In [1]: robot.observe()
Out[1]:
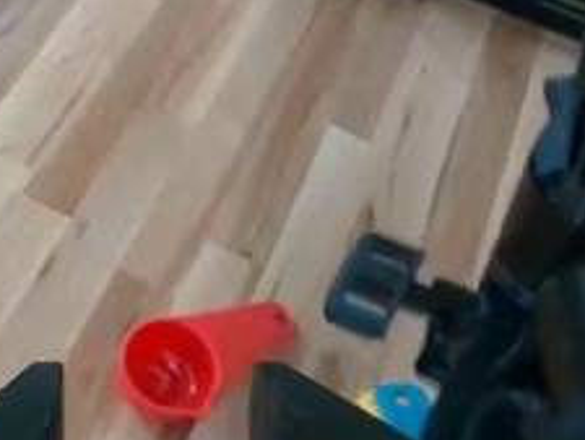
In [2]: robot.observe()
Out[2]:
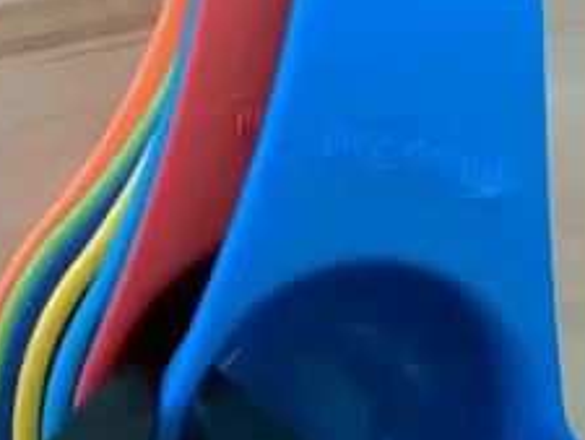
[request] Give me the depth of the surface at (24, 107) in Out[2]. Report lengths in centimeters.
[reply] ~16.3 centimeters.
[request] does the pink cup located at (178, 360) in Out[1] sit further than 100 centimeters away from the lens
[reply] No.
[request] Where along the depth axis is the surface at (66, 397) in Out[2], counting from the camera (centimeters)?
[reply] ~10.6 centimeters.
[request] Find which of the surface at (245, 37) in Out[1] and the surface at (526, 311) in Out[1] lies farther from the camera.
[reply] The surface at (245, 37) in Out[1].
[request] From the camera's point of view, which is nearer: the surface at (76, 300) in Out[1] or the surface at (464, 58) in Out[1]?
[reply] The surface at (76, 300) in Out[1].
